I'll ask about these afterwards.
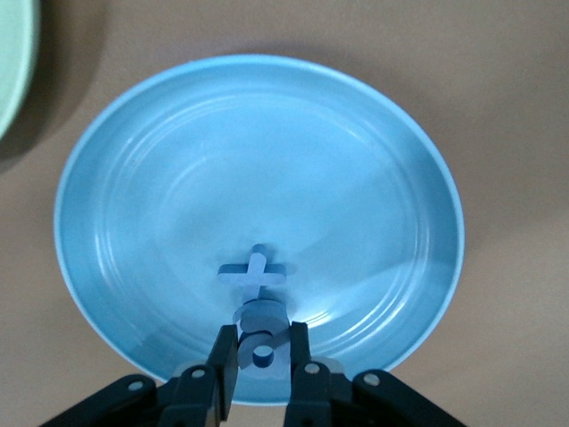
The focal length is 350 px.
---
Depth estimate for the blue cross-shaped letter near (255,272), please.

About 0.187 m

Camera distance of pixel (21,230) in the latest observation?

About 0.194 m

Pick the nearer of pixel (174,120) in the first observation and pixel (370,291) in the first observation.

Pixel (174,120) in the first observation

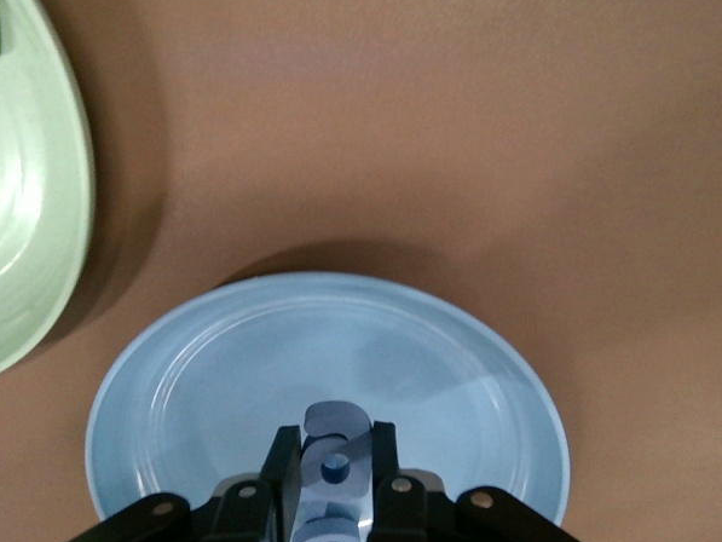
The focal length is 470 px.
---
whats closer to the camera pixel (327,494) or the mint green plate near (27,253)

Pixel (327,494)

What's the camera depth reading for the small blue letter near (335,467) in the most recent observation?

About 0.155 m

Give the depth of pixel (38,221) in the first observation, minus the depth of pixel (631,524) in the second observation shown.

-0.033 m

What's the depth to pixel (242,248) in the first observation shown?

About 0.190 m

